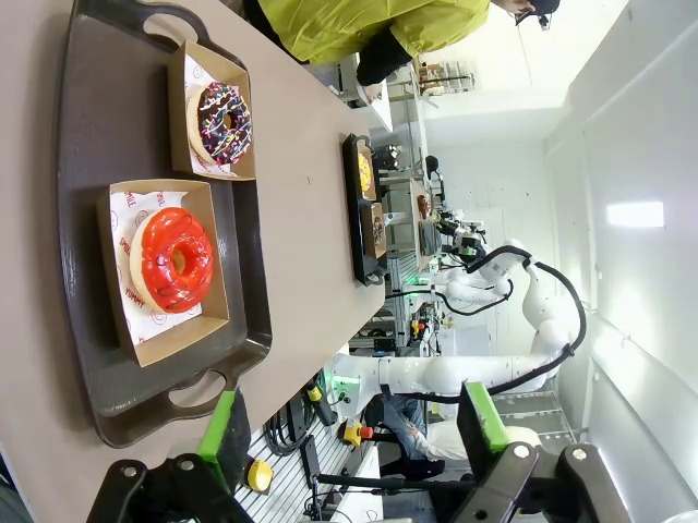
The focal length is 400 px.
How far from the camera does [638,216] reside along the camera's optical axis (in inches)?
102.40

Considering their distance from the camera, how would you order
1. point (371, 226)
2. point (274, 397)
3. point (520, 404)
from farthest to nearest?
point (520, 404) → point (371, 226) → point (274, 397)

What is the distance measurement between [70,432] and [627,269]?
3737 mm

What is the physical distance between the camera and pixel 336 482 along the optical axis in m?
0.80

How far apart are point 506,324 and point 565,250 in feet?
3.90

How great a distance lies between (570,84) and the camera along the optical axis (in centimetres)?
364.3

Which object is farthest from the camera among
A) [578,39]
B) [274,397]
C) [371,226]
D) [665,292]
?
[578,39]

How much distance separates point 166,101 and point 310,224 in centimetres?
39.4

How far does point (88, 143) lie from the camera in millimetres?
265

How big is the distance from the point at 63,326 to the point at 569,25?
17.000 ft

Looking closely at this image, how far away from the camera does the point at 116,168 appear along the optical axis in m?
0.30

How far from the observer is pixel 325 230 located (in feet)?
2.59

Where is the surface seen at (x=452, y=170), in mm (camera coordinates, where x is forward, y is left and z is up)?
(4711, -1295, 1200)

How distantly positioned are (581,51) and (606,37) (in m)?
1.19

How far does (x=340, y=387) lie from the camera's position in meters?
1.14

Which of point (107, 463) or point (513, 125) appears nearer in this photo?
point (107, 463)

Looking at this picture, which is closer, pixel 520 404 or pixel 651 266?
pixel 651 266

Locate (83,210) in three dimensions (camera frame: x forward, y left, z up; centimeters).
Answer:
(26.3, 21.0, 4.4)

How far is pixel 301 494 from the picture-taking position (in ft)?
2.96

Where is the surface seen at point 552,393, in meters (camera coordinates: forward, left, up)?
(4.655, -2.759, -1.720)

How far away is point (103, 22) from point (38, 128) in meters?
0.13

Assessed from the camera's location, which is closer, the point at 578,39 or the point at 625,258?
the point at 625,258

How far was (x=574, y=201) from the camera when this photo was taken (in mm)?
3956
